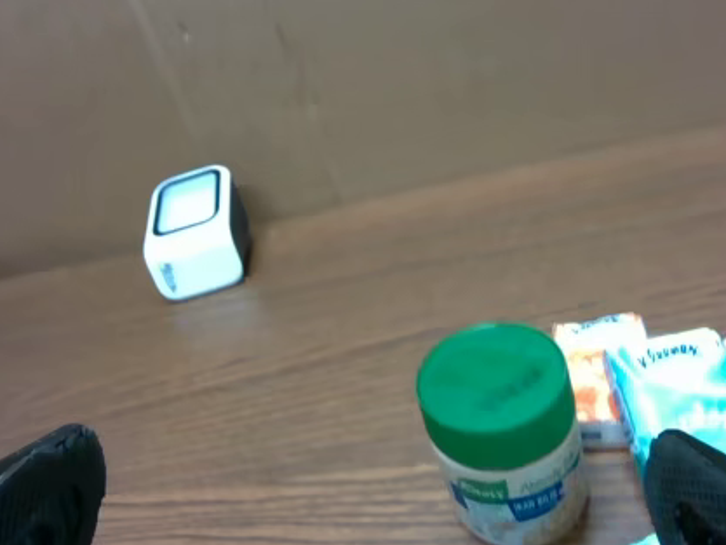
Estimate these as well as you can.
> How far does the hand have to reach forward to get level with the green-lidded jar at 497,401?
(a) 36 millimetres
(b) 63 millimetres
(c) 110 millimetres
(c) 110 millimetres
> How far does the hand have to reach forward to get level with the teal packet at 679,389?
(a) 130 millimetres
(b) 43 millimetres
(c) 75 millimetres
(a) 130 millimetres
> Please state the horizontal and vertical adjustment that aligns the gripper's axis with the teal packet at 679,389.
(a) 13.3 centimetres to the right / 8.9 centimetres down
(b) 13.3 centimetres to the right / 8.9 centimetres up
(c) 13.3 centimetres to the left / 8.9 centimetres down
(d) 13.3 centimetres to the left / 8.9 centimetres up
(a) 13.3 centimetres to the right / 8.9 centimetres down
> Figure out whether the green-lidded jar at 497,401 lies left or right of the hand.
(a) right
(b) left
(a) right
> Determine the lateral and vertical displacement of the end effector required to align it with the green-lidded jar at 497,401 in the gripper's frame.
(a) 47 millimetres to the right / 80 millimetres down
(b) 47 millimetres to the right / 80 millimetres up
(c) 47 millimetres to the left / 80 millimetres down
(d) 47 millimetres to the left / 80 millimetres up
(a) 47 millimetres to the right / 80 millimetres down
